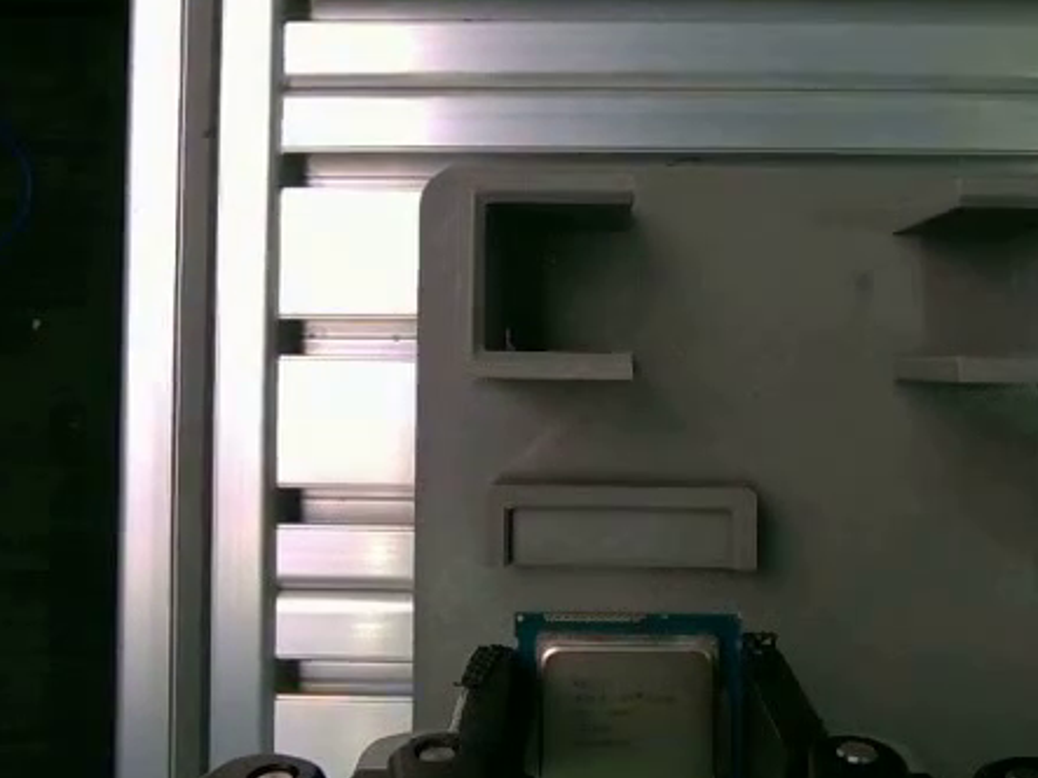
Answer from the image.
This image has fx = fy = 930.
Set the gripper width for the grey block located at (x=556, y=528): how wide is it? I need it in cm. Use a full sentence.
The breadth of the grey block located at (x=556, y=528) is about 1.7 centimetres.
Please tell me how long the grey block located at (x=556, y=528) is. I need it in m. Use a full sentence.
The true length of the grey block located at (x=556, y=528), not its pixel size, is 0.057 metres.
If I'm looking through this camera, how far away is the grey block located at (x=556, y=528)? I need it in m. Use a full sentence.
The camera is separated from the grey block located at (x=556, y=528) by 0.201 metres.
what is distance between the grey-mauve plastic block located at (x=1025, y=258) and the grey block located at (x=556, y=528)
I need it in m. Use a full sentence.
distance from the grey-mauve plastic block located at (x=1025, y=258) to the grey block located at (x=556, y=528) is roughly 0.118 metres
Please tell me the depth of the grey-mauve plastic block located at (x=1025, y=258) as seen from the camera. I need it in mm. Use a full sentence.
From the lens, the grey-mauve plastic block located at (x=1025, y=258) is about 201 millimetres away.
